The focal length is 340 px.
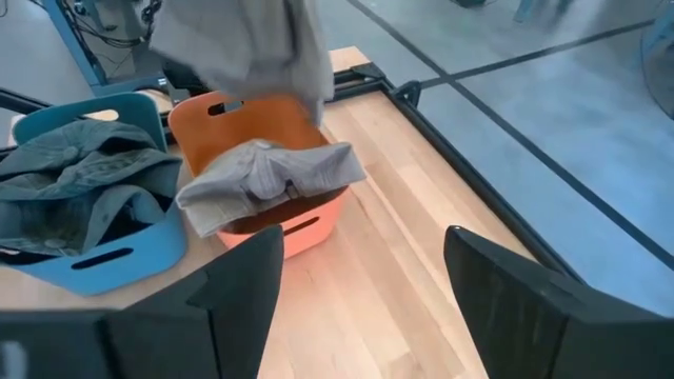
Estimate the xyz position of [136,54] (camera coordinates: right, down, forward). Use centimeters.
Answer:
(-127.8, -85.6, 218.5)

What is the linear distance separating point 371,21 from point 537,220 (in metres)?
2.10

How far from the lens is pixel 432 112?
2.12 metres

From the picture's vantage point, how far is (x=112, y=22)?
2313mm

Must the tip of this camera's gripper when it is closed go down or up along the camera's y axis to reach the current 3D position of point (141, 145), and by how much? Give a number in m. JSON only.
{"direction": "up", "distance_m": 0.070}

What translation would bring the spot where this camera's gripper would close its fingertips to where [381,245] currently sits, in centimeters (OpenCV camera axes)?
(5.8, 6.8, 40.6)

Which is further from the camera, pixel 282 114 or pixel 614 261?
pixel 614 261

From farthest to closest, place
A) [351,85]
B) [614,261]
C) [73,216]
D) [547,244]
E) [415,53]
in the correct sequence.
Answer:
[415,53]
[614,261]
[351,85]
[547,244]
[73,216]

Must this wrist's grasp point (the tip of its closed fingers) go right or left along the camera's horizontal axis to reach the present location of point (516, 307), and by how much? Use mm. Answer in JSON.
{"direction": "right", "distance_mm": 28}

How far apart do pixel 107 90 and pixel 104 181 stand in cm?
194.0

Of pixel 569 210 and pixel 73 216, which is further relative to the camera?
pixel 569 210

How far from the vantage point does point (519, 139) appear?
77.81 inches

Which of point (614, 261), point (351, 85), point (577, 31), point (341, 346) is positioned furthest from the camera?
point (577, 31)

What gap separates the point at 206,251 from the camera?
49.8 cm

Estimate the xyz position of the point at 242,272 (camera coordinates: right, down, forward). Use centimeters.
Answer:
(-2.0, 1.8, 7.4)

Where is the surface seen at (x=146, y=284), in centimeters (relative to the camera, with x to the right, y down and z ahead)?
(-25.4, 13.0, 46.0)

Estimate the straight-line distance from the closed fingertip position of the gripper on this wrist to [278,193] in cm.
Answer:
30.2

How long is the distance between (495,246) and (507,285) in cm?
1.6

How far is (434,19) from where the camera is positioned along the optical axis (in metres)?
2.94

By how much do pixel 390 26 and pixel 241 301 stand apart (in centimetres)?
311.1

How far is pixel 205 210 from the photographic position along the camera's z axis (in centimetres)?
35.7

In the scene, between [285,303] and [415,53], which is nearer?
[285,303]

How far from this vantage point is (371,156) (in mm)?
635

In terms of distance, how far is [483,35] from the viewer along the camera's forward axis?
278.0 centimetres

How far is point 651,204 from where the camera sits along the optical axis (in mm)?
1707

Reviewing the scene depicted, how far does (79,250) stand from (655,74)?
344.8cm

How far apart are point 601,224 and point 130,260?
1933mm
